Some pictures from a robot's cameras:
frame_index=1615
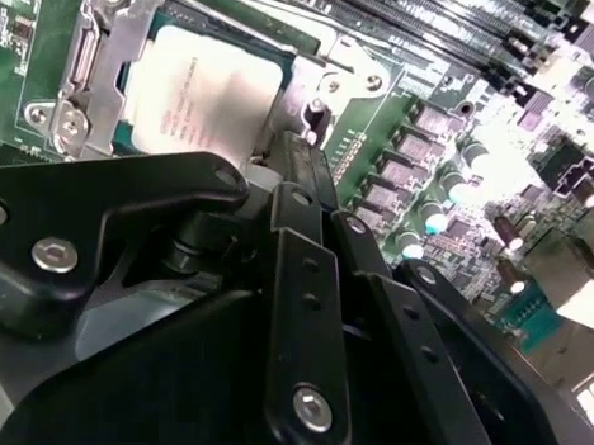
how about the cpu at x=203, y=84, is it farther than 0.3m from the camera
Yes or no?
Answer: no
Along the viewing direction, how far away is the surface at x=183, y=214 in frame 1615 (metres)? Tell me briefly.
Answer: Its depth is about 0.104m.
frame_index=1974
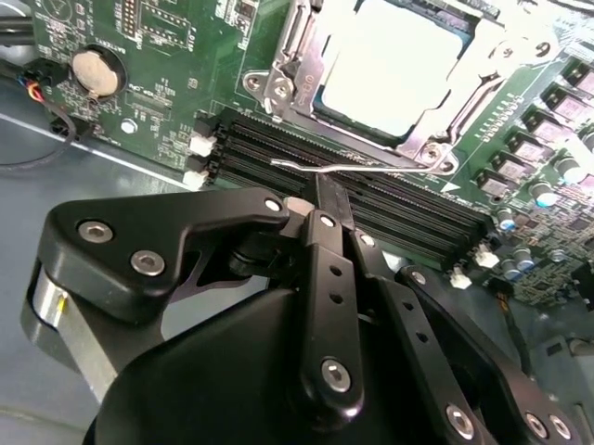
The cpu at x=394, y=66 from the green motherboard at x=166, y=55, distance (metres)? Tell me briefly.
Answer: approx 0.096m
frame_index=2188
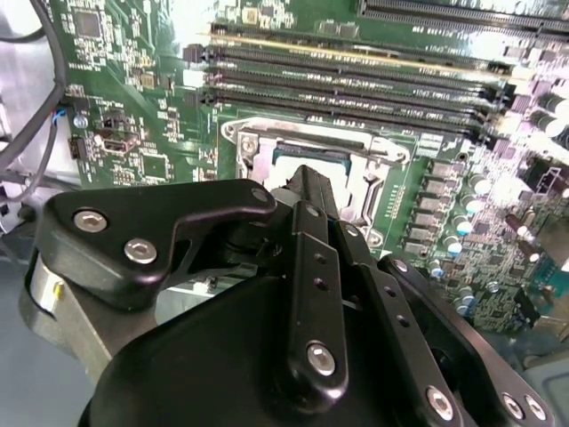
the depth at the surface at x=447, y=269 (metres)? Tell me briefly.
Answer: Approximately 0.227m.
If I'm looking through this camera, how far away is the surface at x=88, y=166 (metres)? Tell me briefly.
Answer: It's about 0.223m away.
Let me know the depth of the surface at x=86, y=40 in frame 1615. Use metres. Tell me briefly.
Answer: About 0.143m.
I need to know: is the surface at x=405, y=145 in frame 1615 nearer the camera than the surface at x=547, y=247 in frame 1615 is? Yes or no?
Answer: yes
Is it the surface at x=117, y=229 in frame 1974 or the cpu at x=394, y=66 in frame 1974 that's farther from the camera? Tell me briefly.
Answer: The cpu at x=394, y=66 in frame 1974 is the more distant one.
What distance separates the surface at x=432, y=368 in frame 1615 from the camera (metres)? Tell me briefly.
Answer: Approximately 0.084m.
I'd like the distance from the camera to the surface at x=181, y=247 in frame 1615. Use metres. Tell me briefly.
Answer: Estimated at 0.108m.
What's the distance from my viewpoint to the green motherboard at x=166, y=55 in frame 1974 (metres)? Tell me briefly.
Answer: Looks like 0.158m.
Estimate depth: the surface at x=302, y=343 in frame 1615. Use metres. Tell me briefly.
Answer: Around 0.074m.
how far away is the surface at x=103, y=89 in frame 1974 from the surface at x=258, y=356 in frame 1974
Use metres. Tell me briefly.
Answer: ~0.154m
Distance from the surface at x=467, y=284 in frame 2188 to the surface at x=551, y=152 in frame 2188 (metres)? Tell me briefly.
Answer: About 0.096m apart.
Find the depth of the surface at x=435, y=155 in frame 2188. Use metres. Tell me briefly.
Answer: It's roughly 0.192m from the lens.
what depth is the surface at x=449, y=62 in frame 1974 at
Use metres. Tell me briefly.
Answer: Around 0.136m.
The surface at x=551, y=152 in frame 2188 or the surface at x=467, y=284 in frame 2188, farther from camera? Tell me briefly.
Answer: Looks like the surface at x=467, y=284 in frame 2188.
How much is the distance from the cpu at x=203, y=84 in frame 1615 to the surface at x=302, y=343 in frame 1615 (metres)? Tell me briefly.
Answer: About 0.100m.
